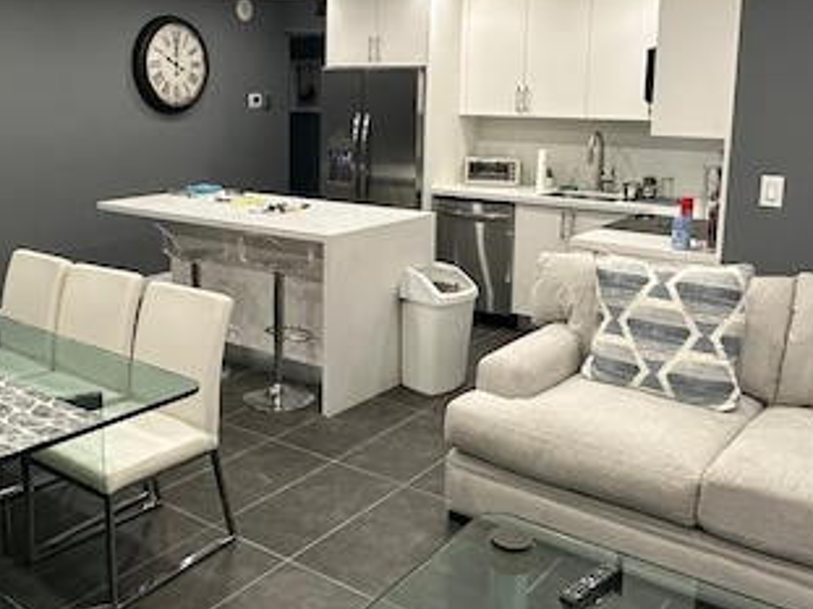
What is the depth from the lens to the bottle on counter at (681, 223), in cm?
410.5
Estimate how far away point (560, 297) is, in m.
3.436
